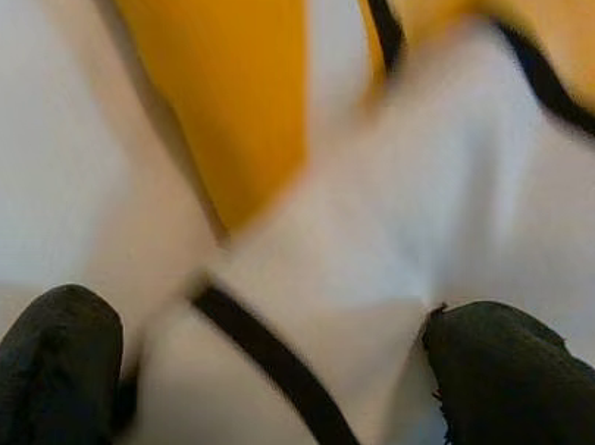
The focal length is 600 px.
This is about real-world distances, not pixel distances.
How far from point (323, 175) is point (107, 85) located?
0.049 metres

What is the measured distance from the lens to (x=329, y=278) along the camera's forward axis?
9.8 centimetres

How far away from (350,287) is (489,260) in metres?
0.027

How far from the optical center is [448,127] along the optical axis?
0.108m

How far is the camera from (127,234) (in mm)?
111

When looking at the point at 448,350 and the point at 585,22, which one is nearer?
the point at 448,350

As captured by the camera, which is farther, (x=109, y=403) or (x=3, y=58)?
(x=3, y=58)

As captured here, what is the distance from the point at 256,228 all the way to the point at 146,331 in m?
0.027

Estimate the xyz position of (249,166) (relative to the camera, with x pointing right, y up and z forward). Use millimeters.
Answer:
(-10, 10, 113)

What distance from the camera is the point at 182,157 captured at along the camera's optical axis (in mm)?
118

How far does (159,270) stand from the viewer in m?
0.111

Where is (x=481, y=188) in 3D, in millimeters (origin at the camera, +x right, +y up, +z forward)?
(31, 6, 108)

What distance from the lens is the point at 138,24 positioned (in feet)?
0.374

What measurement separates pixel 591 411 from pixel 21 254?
0.091 metres

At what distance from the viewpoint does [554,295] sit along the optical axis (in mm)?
110

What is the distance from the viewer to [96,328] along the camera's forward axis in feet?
0.277

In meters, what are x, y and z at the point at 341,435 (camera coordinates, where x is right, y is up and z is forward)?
(0.007, -0.035, 0.097)

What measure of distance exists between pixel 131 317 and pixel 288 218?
1.38 inches

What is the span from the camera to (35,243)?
0.104m
